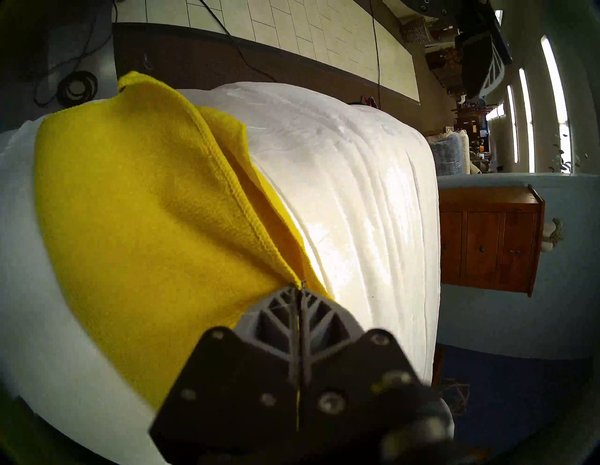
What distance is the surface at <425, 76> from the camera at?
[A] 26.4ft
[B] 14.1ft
B
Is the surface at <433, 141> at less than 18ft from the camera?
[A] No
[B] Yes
B
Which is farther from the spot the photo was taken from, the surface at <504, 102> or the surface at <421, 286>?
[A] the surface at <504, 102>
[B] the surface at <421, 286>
A
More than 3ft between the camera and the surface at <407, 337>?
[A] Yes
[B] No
B
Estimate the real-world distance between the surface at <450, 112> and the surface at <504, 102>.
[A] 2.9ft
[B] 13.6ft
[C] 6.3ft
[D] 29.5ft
C
